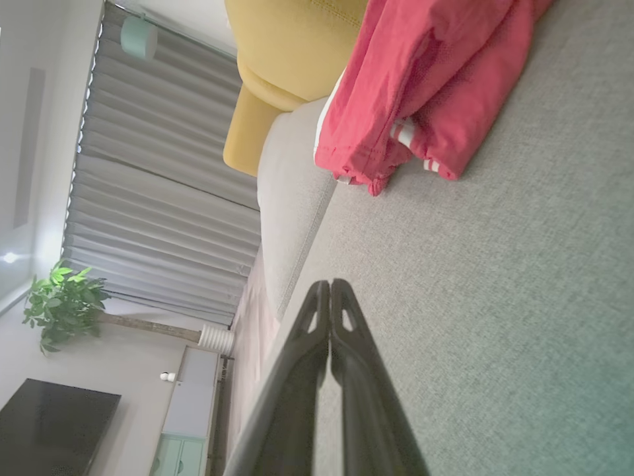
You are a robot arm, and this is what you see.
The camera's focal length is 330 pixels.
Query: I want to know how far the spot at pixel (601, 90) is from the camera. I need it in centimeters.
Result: roughly 13.7 cm
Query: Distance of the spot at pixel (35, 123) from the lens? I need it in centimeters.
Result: roughly 299.1 cm
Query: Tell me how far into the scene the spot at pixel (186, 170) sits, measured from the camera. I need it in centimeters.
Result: roughly 374.6 cm
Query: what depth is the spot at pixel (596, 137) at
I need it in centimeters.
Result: roughly 13.3 cm
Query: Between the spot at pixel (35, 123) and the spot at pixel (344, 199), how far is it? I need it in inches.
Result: roughly 149.3 in
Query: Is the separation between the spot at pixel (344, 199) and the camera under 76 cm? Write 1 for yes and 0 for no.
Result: 1
